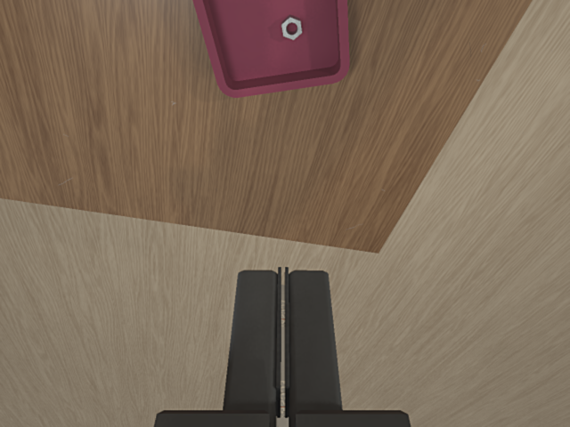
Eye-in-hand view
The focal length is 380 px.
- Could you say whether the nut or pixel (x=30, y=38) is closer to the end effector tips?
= nut
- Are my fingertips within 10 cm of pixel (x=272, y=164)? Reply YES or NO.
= NO
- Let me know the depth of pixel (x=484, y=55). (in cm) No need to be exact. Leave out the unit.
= 35
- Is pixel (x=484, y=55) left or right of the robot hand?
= right
